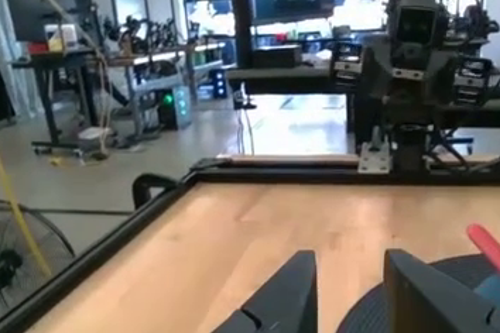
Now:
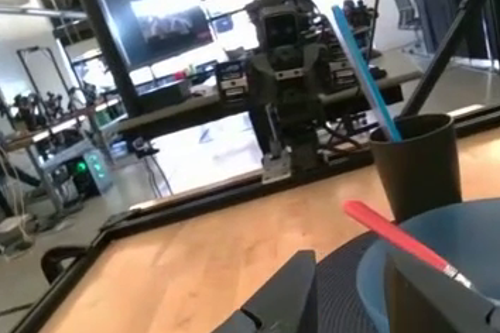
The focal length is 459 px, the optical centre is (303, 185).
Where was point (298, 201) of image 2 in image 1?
[390, 200]
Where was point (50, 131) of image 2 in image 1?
[149, 58]
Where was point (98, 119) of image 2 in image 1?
[194, 58]
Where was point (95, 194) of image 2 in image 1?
[173, 128]
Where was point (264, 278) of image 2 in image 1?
[347, 269]
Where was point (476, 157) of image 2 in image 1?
out of view
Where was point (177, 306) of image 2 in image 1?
[256, 268]
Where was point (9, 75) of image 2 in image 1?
out of view
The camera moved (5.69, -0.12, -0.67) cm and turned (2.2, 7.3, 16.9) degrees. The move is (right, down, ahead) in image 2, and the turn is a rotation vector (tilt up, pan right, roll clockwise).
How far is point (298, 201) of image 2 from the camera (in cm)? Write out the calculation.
Match in image 1: (390, 200)
Lens distortion: small
With the camera's turn undone = (390, 200) rotated by (-2.2, -7.3, -16.9) degrees = (335, 200)
Parallax in x = 335 - 298 = 37 px
Pixels from centre = 335 - 303 = 32 px
Depth = (focal length * move right - pixels from centre * move ahead) / parallax = (459 * 5.69 - 32 * (-0.67)) / 37 = (2611.71 - (-21.44)) / 37 = 2633.15 / 37 = 71.2 cm
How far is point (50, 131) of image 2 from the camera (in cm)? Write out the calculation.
Match in image 1: (149, 58)
Lens distortion: small
With the camera's turn undone = (149, 58) rotated by (-2.2, -7.3, -16.9) degrees = (53, 131)
Parallax in x = 53 - 50 = 3 px, too small to triangulate
Depth ≈ 450.6 cm
